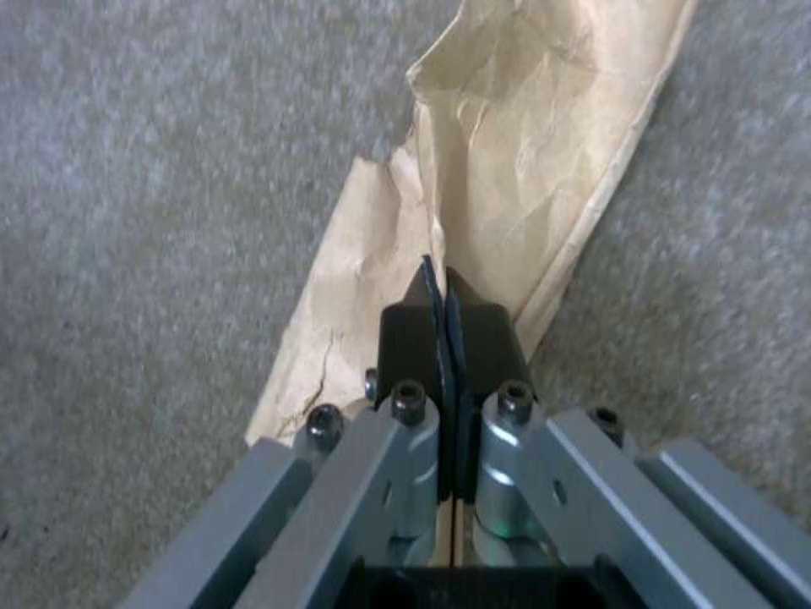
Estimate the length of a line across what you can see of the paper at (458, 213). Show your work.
Real size ~ 9.1 cm
Edge pixels: (354, 163), (572, 269)
Apparent size = sqrt((572 - 354)**2 + (269 - 163)**2) = 242 px
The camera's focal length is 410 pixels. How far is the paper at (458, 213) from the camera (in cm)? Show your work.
Distance = focal length * real size / apparent size = 410 * 9.1 / 242 = 15.4 cm
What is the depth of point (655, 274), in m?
0.142
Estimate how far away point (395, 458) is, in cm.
8.1
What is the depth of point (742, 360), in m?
0.132
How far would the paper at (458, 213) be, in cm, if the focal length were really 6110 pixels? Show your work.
Distance = focal length * real size / apparent size = 6110 * 9.1 / 242 = 229.8 cm
